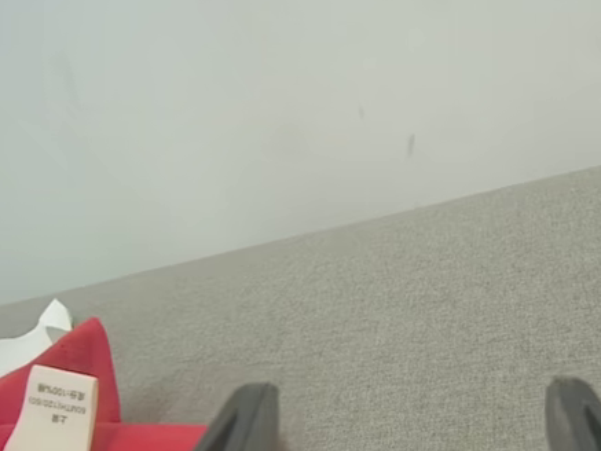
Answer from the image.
the spot at pixel (121, 154) depth value - 66.9 centimetres
lens-to-spot at pixel (365, 377) distance - 26.5 centimetres
closest between the spot at pixel (462, 87) and the spot at pixel (543, 267) - the spot at pixel (543, 267)
distance camera to the spot at pixel (249, 19) - 59.5 centimetres
measured depth of the spot at pixel (213, 150) - 64.4 centimetres
